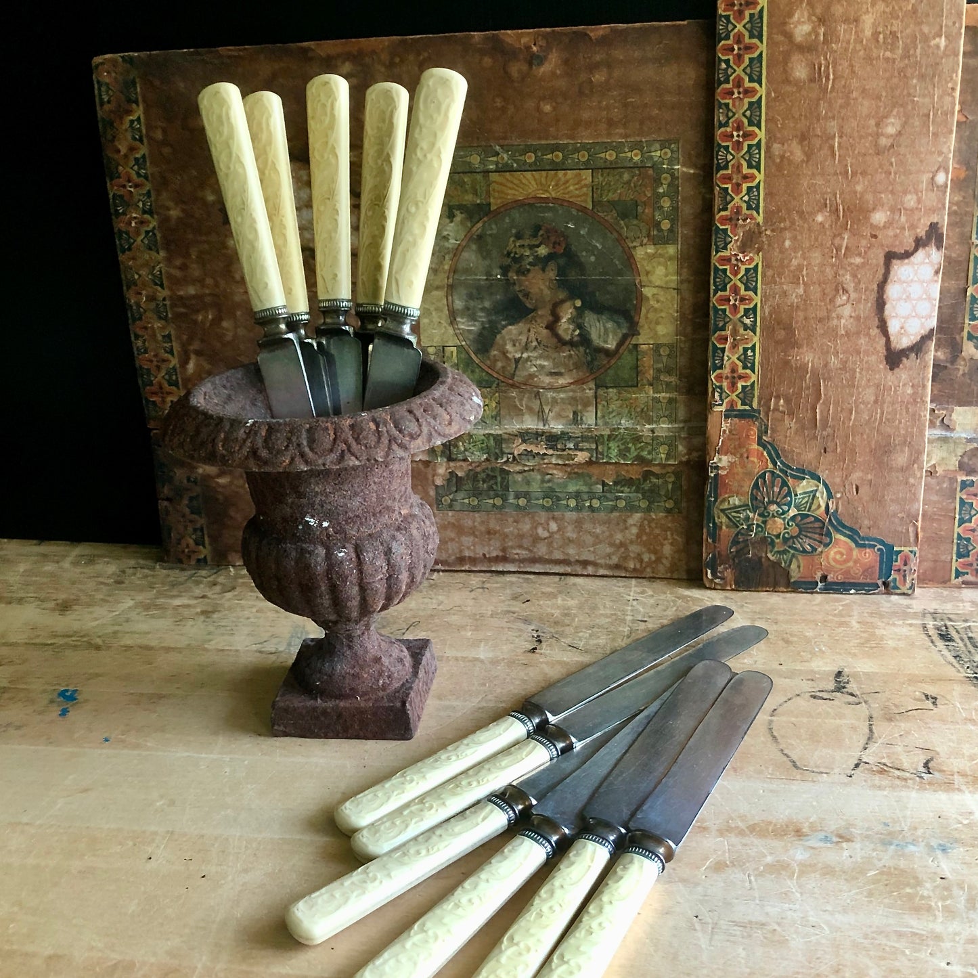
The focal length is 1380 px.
Estimate, in the real 3D scene, the distance from the spot at pixel (518,441) to the knife located at (545,745). (Unit: mm) Tell me briefly.
219 mm or so.

Estimate, in the real 3D scene, the distance from the rusty urn located at (334,538) to the urn pedestal foot located at (354,709). (Unit: mm) Tell me briefly.
87 mm or so.

Estimate, in the real 3D scene, the distance from the spot at pixel (182,755) to the spot at pixel (377,212). (Unit: mm) Tell me briefly.
270 mm or so.

Give me the range from the camera to the spot at pixel (182,755). (Unit: mm) Tell me briefly.
Estimated at 647 mm.

What's the depth of the knife located at (545,745) in this frame, in mm? Tell me briefly.
Close to 627 mm.

distance camera the urn pedestal foot
(Unit: mm) Tell me briefly.
Somewhere near 653 mm.

Estimate depth: the rusty urn located at (334,538). (Unit: mm) Tell me briefly.
Roughly 625 mm from the viewpoint.

How far is the spot at pixel (363,450) from me, looking through this camera, in mm? Tell me briefly.
589 mm or so.

